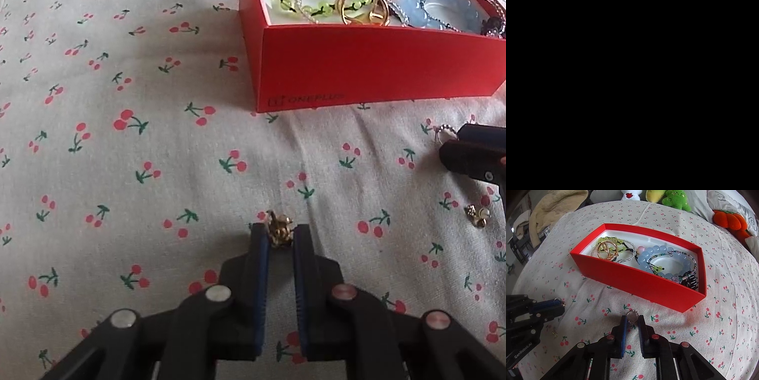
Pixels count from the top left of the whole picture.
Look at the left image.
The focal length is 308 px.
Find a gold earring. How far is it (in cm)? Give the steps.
Pixel: (280, 227)
Endpoints: (277, 214), (283, 247)
Apparent size = sqrt((283 - 277)^2 + (247 - 214)^2) = 34 px
Real size: about 1.4 cm
Distance from the camera = focal length * real size / apparent size = 308 * 1.4 / 34 = 12.7 cm
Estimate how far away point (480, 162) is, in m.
0.131
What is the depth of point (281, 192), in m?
0.135
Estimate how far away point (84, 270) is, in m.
0.108
